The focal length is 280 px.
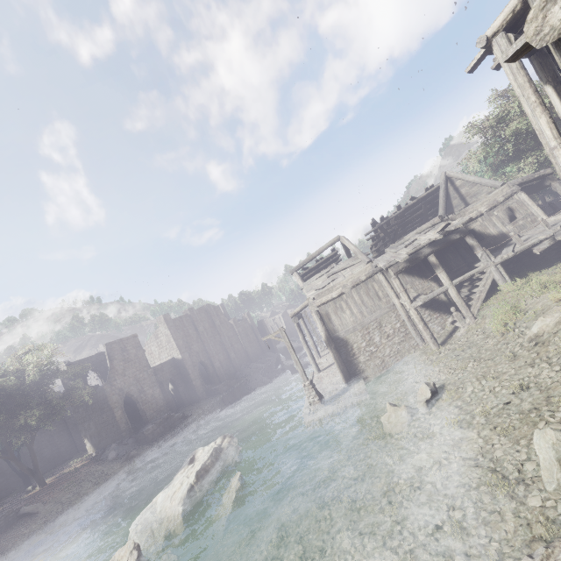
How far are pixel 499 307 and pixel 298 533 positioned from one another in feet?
39.0

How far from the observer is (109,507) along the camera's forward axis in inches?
698

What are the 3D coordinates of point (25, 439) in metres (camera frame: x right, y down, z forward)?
(-20.48, 12.80, 22.56)

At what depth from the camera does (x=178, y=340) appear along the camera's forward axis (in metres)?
38.8

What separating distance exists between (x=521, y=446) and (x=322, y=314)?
41.5 ft

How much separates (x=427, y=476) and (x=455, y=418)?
90.1 inches

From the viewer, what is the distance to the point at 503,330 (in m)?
11.7

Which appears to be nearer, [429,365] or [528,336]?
[528,336]

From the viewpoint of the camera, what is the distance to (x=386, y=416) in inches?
440

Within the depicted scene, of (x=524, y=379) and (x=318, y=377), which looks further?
(x=318, y=377)

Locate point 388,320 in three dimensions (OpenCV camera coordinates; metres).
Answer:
(6.89, 2.54, 17.84)

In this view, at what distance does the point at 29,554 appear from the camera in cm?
1534

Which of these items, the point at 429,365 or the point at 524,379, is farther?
the point at 429,365

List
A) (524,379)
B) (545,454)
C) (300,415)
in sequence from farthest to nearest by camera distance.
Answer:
(300,415), (524,379), (545,454)

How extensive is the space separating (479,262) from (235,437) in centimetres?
1788

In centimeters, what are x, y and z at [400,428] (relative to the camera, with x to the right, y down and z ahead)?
(448, 553, 1051)

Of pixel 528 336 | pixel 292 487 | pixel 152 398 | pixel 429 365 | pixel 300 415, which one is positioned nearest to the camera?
pixel 528 336

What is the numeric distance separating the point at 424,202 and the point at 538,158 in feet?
24.7

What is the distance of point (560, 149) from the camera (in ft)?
26.2

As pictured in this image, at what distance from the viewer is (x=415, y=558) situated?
575 centimetres

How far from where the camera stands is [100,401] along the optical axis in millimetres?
28359

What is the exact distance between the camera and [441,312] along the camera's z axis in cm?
1730

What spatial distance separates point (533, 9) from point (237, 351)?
49059 millimetres
